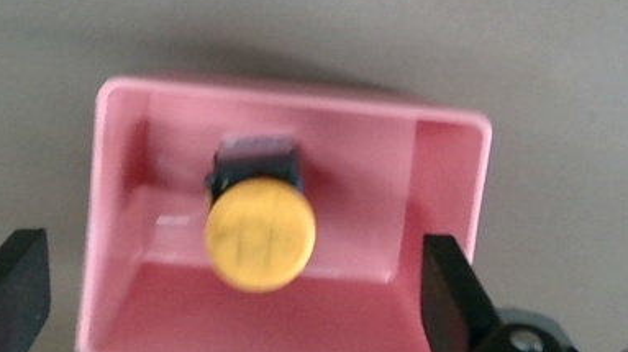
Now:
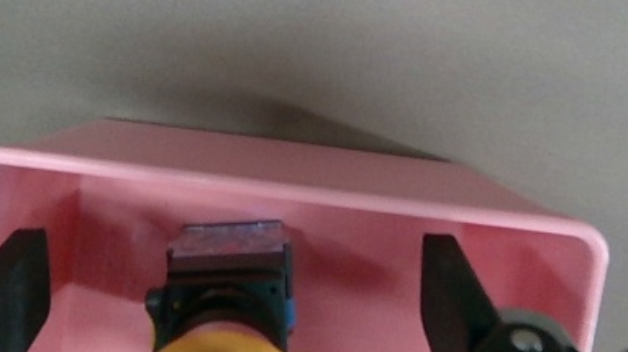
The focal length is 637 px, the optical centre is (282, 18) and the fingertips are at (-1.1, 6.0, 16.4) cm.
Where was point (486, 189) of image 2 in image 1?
[422, 100]
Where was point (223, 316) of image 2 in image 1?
[259, 179]
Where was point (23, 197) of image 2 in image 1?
[126, 114]
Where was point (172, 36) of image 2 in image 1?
[211, 11]
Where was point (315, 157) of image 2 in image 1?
[312, 86]
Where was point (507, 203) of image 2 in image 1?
[433, 107]
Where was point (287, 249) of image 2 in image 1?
[294, 152]
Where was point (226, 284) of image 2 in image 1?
[257, 167]
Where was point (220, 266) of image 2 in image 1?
[252, 158]
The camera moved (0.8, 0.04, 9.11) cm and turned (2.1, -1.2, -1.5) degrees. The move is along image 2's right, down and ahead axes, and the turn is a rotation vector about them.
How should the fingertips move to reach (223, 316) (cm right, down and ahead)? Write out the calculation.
Same point in image 1: (259, 179)
Lens distortion: small
Without the rotation = (259, 179) rotated by (-2.1, 1.2, 1.5) degrees = (268, 203)
Shift in y = 203 - 316 = -113 px
Pixels from centre = 203 - 18 = 185 px
Depth = (focal length * move down - pixels from centre * move ahead) / shift = (637 * 0.04 - 185 * 9.11) / (-113) = (25.48 - 1685.35) / (-113) = -1659.87 / (-113) = 14.7 cm
Right of the camera = (x - centre x) * depth / focal length = (223 - 282) * 14.7 / 637 = -1.4 cm
Down from the camera = (y - centre y) * depth / focal length = (316 - 18) * 14.7 / 637 = 6.9 cm
From the fingertips = (right, down, depth) - fingertips = (-1.4, 6.9, 14.7) - (-1.1, 6.0, 16.4) = (-0.3, 0.9, -1.7) cm
Would closing now pinch that exact spot? yes
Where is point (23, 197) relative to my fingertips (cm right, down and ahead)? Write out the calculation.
Same point in image 1: (126, 114)
Lens distortion: small
Without the rotation = (126, 114) rotated by (-2.1, 1.2, 1.5) degrees = (136, 134)
Shift in x = 136 - 23 = 113 px
Pixels from centre = 136 - 282 = -146 px
Depth = (focal length * move right - pixels from centre * move ahead) / shift = (637 * 0.8 - (-146) * 9.11) / 113 = (509.6 - (-1330.06)) / 113 = 1839.66 / 113 = 16.3 cm
Right of the camera = (x - centre x) * depth / focal length = (23 - 282) * 16.3 / 637 = -6.6 cm
Down from the camera = (y - centre y) * depth / focal length = (197 - 18) * 16.3 / 637 = 4.6 cm
From the fingertips = (right, down, depth) - fingertips = (-6.6, 4.6, 16.3) - (-1.1, 6.0, 16.4) = (-5.5, -1.4, -0.1) cm
Would closing now pinch that exact spot? no
